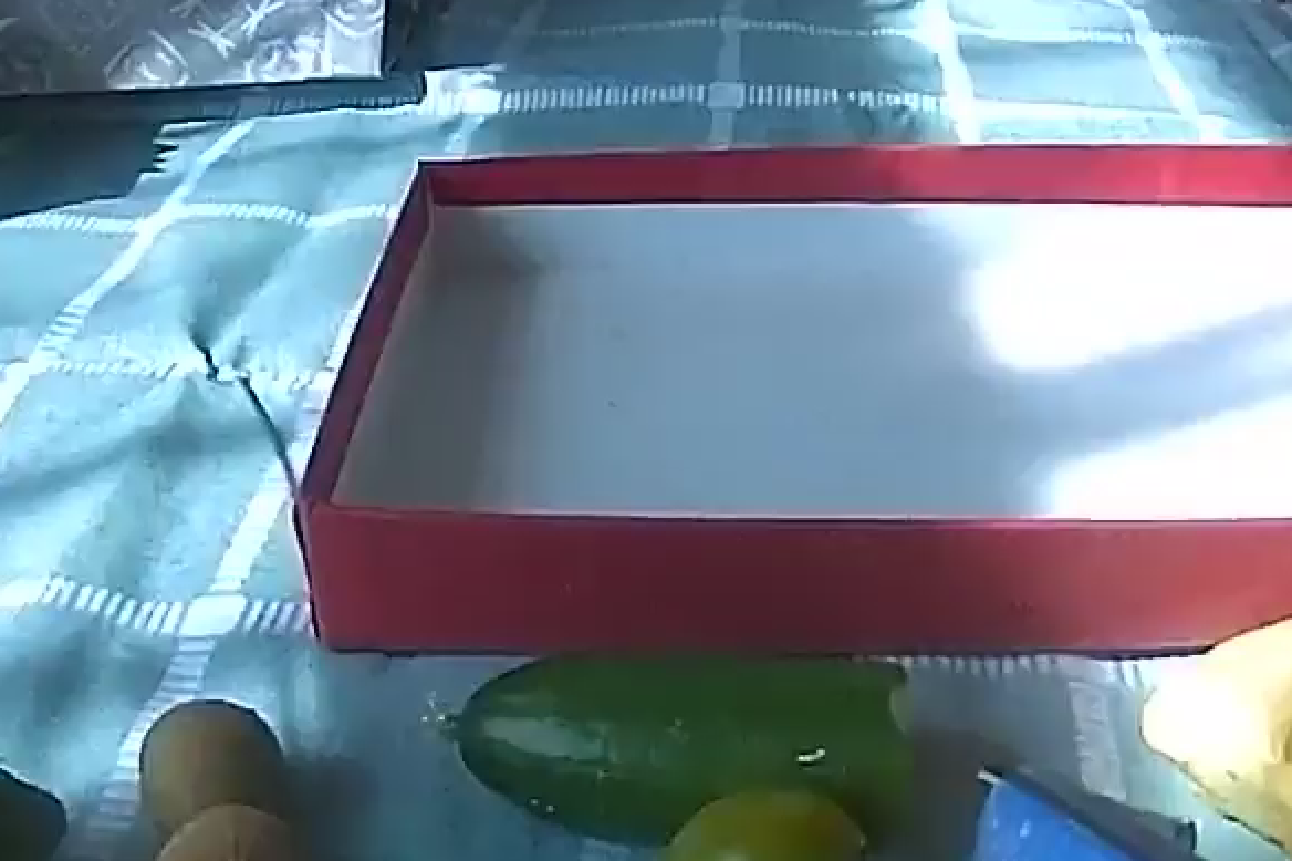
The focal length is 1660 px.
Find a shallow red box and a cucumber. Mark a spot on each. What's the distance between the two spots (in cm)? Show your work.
Shallow red box: pixel (901, 397), depth ≈ 38.9 cm
Cucumber: pixel (594, 747), depth ≈ 26.3 cm
Gap in the image plane ≈ 10.3 cm
Depth gap = 38.9 - 26.3 = 12.6 cm
Total distance = √(gap in the image plane² + depth gap²) = √(10.3² + 12.6²) = 16.3 cm
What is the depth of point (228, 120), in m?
0.613
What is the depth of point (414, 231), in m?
0.448
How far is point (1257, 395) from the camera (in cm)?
37.6
